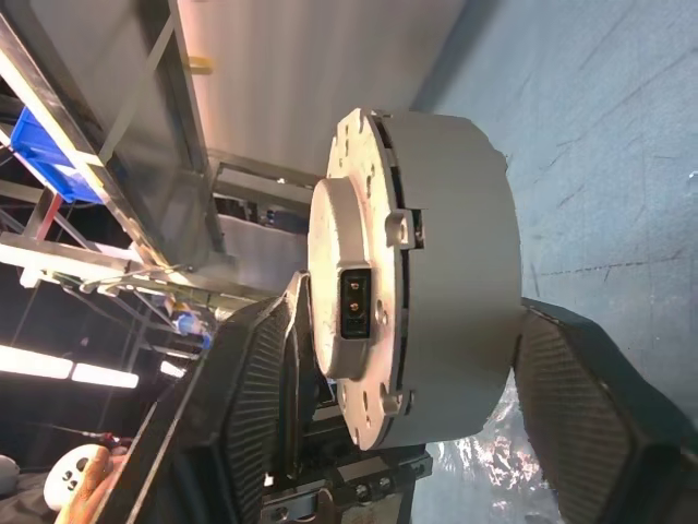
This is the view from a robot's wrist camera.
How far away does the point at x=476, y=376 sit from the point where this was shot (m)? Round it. Approx. 0.08 metres.
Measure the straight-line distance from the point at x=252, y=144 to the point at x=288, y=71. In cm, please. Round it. Approx. 23 centimetres.
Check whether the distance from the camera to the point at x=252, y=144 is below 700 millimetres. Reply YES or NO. NO.
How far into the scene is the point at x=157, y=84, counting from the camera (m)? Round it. Approx. 0.64 metres.
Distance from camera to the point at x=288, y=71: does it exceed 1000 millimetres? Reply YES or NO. NO.
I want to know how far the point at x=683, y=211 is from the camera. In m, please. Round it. Approx. 0.16 metres.
